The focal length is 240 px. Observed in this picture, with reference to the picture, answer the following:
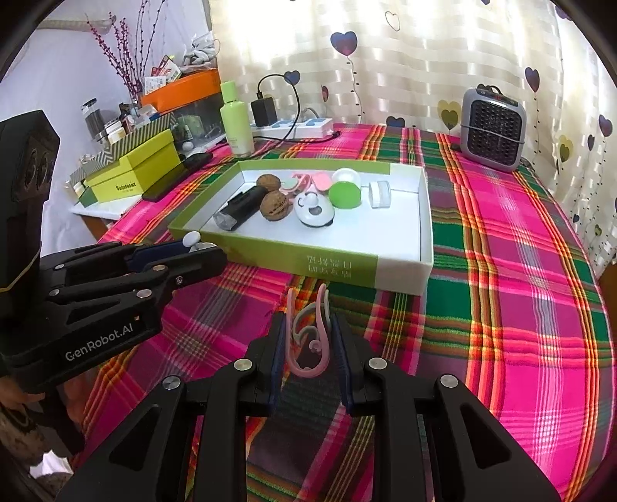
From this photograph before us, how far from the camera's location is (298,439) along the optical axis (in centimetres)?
10.7

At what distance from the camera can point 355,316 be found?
6.30 inches

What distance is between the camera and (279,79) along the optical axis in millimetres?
505

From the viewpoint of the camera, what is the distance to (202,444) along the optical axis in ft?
0.139

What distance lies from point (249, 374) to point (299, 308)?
0.099m

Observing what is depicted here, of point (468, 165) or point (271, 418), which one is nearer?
point (271, 418)

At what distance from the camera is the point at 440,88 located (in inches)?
14.55

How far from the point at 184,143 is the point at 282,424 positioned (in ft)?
2.297

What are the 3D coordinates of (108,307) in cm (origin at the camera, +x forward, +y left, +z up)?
(6.9, 7.9, -1.9)

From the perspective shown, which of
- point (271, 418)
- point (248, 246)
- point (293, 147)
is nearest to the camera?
point (271, 418)

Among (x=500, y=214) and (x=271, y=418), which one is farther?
(x=500, y=214)

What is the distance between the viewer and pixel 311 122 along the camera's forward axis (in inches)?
16.95

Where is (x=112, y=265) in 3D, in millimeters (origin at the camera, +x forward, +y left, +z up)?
(117, 127, -4)

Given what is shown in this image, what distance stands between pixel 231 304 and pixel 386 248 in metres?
0.137

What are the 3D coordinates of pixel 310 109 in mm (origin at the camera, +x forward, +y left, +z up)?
(519, -10, 380)

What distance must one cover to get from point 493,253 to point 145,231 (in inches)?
17.10

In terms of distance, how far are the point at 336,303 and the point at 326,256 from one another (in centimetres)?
3.5

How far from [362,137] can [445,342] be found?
0.403 metres

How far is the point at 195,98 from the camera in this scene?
466mm

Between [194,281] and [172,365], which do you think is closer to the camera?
[194,281]

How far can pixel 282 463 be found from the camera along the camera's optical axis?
97 mm

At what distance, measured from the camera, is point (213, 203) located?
0.272m

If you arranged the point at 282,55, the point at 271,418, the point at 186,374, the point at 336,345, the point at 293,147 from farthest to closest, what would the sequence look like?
the point at 282,55, the point at 293,147, the point at 186,374, the point at 271,418, the point at 336,345
